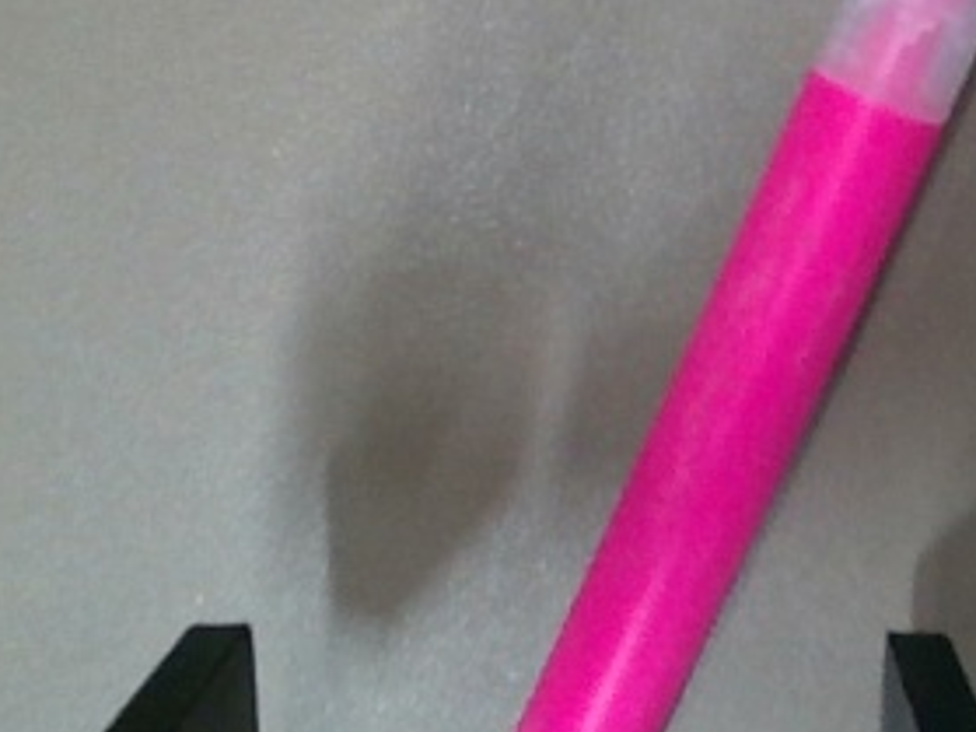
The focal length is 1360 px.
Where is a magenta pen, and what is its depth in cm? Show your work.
Position in the image: (774, 369)
Edges: (714, 283), (850, 346)
Size in pixels = sqrt((850 - 714)^2 + (346 - 283)^2) = 150 px
Physical size ≈ 1.6 cm
Depth = focal length * physical size / size in pixels = 1360 * 1.6 / 150 = 14.5 cm
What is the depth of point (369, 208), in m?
0.163
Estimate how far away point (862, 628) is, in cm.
16.0
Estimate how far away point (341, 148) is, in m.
0.162
